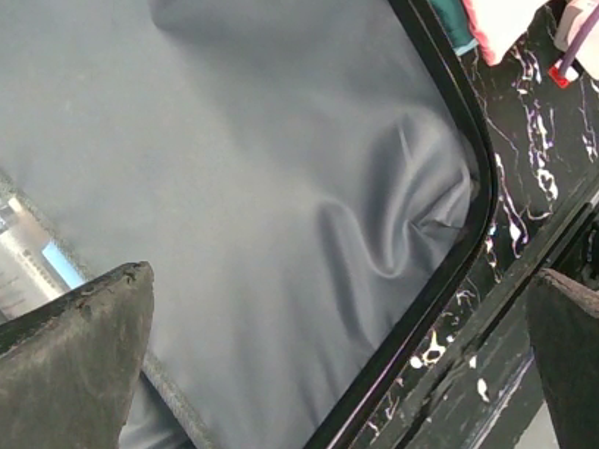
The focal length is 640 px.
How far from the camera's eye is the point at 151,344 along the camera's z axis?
40.2 cm

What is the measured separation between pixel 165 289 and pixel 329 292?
106 mm

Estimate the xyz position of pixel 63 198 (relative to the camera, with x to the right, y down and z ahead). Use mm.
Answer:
(-136, -15, 379)

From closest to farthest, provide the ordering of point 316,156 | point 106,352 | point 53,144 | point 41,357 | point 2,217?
point 41,357
point 106,352
point 2,217
point 53,144
point 316,156

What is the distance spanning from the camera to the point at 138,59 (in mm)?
396

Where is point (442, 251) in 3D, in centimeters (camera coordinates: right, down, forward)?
(10.0, 1.9, 43.8)

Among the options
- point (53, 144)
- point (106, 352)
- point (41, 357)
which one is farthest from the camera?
point (53, 144)

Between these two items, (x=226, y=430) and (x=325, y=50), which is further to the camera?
(x=325, y=50)

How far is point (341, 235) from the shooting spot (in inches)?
17.54

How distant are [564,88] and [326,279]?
0.410m

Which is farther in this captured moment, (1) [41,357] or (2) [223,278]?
(2) [223,278]

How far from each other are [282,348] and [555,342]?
0.295 meters

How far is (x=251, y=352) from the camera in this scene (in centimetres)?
40.7

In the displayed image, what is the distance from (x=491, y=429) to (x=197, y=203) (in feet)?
1.273

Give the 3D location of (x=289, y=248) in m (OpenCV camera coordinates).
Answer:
(-0.006, 0.016, 0.439)

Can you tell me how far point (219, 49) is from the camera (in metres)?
0.417

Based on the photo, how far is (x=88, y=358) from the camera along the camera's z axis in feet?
0.386

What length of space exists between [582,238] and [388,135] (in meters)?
0.372

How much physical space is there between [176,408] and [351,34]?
0.849ft

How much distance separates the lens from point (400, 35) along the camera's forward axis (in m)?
0.410

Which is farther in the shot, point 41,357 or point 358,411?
point 358,411

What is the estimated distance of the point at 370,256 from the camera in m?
0.441

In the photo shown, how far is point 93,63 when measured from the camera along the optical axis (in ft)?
1.248
